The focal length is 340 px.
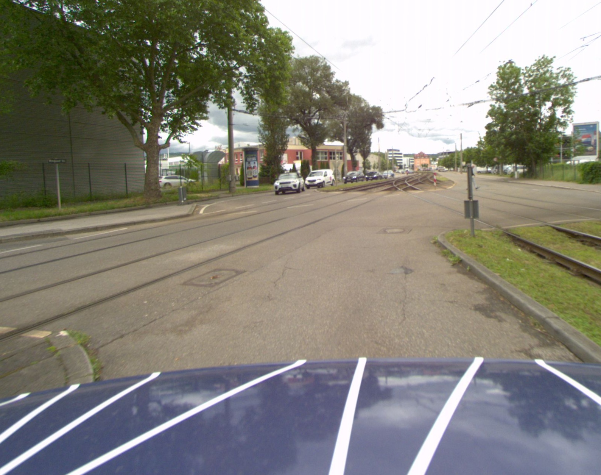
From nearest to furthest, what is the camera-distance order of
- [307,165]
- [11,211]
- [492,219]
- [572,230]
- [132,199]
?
[572,230], [492,219], [11,211], [132,199], [307,165]

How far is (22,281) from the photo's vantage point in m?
7.19

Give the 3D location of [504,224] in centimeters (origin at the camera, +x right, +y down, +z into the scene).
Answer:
(523, -29, 805)

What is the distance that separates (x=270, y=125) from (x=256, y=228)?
2743 centimetres

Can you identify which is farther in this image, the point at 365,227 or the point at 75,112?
the point at 75,112

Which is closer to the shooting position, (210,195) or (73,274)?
(73,274)

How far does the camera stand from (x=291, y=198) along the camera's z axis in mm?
21540

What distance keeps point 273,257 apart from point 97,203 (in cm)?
2196

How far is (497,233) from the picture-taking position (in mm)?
7497

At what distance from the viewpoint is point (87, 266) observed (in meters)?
7.84

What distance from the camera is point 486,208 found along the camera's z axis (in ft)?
35.9

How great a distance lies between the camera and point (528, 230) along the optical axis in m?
7.38

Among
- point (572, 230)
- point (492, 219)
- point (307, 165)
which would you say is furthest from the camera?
point (307, 165)

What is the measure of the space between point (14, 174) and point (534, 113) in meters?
44.0

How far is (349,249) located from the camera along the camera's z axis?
24.7 ft

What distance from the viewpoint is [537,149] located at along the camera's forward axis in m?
34.3

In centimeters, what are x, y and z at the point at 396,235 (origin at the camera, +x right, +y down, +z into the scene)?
(218, -3, 751)

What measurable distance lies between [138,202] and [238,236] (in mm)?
15540

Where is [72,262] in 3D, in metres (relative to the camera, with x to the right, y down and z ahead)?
(-4.53, 0.43, 8.25)

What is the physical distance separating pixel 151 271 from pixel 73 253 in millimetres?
3105

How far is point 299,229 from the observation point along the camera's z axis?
10715 mm

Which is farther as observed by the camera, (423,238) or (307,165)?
(307,165)

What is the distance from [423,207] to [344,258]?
6229 mm
